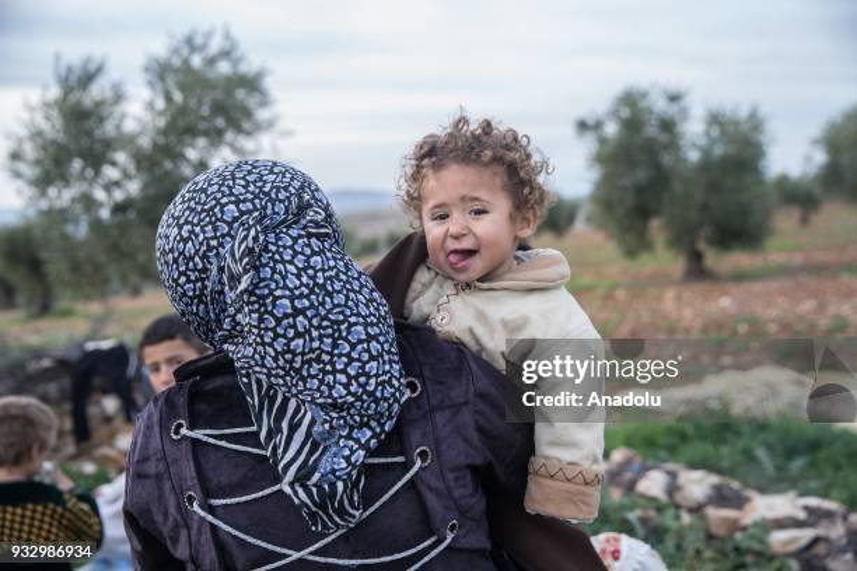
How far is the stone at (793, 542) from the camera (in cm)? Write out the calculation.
Endpoints: (766, 541), (821, 536)
True span ≈ 27.4 cm
Span in the image = √((821 − 766)² + (541 − 536)²) = 55 px
Focal length ≈ 890 px
Depth = focal length × true span ÷ span in the image = 890 × 27.4 ÷ 55 = 443.4 cm
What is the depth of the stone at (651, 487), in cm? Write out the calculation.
Endpoints: (635, 485), (670, 485)
True span ≈ 21.3 cm
Span in the image = 670 − 635 = 35 px
Depth = focal length × true span ÷ span in the image = 890 × 21.3 ÷ 35 = 541.6 cm
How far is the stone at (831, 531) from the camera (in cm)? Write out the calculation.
Endpoints: (815, 527), (846, 527)
True span ≈ 15.6 cm
Span in the image = 846 − 815 = 31 px
Depth = focal length × true span ÷ span in the image = 890 × 15.6 ÷ 31 = 447.9 cm
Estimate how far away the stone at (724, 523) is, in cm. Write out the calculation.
Endpoints: (703, 514), (742, 514)
True span ≈ 20.6 cm
Span in the image = 742 − 703 = 39 px
Depth = focal length × true span ÷ span in the image = 890 × 20.6 ÷ 39 = 470.1 cm
